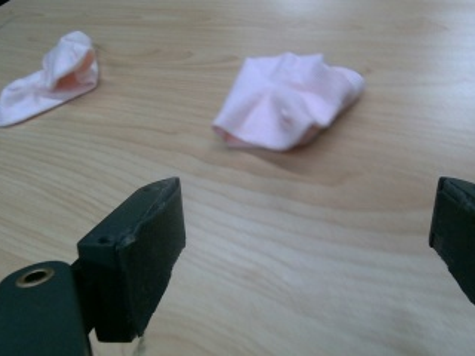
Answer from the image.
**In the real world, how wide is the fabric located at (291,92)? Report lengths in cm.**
8.0 cm

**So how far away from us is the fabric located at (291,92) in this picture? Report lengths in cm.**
20.7 cm

